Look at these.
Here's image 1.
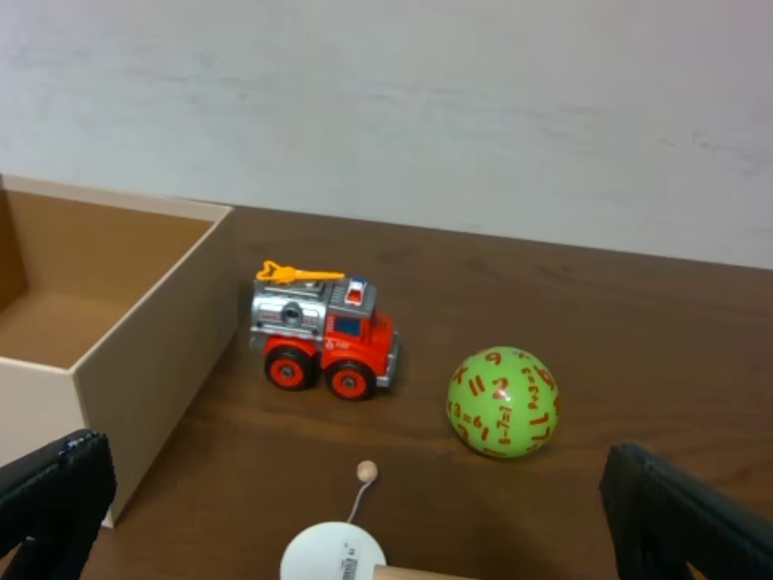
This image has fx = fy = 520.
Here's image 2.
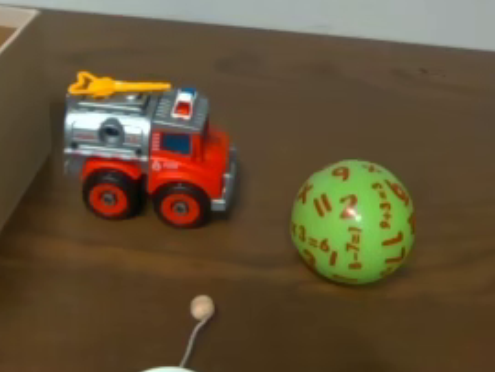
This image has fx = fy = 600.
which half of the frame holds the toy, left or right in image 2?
right
